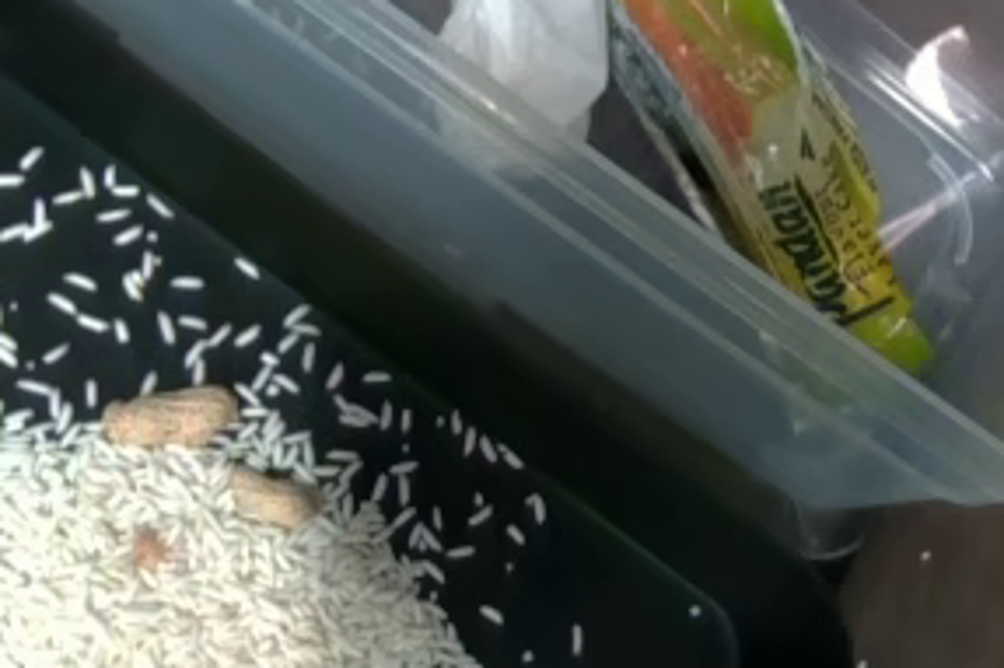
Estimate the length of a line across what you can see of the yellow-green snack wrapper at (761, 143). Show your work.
Real size ≈ 4.5 cm
Opposite edges: (682, 183), (842, 104)
Apparent size = √((842 − 682)² + (183 − 104)²) = 178 px
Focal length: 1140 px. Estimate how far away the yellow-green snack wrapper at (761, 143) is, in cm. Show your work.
Distance = focal length × real size / apparent size = 1140 × 4.5 / 178 = 28.8 cm
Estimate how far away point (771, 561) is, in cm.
25.5
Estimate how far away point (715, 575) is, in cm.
27.0
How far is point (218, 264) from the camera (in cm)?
25.9
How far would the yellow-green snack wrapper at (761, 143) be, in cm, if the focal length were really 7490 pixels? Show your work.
Distance = focal length × real size / apparent size = 7490 × 4.5 / 178 = 189.4 cm
